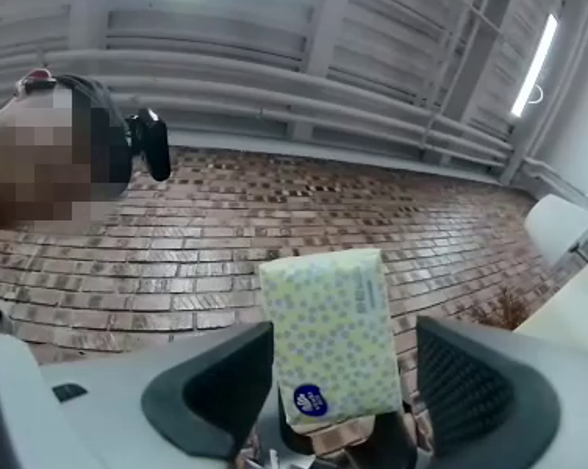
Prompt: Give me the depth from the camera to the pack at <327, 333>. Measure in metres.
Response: 0.152 m, roughly.

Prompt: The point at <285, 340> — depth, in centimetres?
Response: Roughly 15.6 cm from the viewpoint.

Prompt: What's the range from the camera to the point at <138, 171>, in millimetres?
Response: It's about 1110 mm away.

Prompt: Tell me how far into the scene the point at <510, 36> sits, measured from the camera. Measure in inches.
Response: I'd say 50.0 in.

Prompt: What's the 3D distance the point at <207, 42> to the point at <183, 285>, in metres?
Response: Around 1.718 m, point to point.

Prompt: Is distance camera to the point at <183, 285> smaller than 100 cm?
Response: yep

